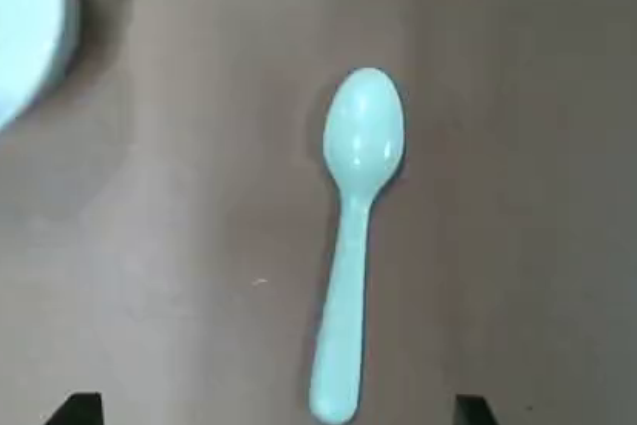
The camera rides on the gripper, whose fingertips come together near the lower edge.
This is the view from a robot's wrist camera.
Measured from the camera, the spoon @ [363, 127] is 26 cm away.
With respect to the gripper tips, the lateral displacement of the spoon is 3 cm to the right.
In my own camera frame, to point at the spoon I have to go up.
